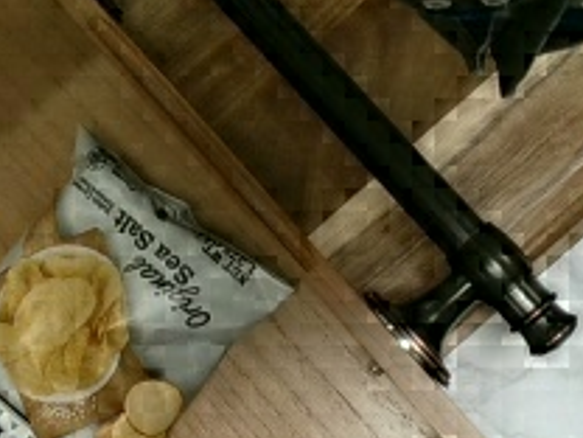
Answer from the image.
Calculate the distance from the Deep River chips bag located at (65, 360) to point (550, 360). Answer in inches.
Answer:
9.2 inches
depth of point (29, 186)
Answer in inches.
Answer:
17.3 inches
Using depth, how far is point (206, 299) from point (466, 119), in inches?
Answer:
6.3 inches
depth from camera for the Deep River chips bag located at (65, 360)
Answer in inches.
Answer:
15.1 inches
Camera distance of point (545, 240), in inches?
Answer:
16.7 inches
Roughly how far is point (545, 240) from point (105, 242) in the actual scene, in inches?
Answer:
8.3 inches
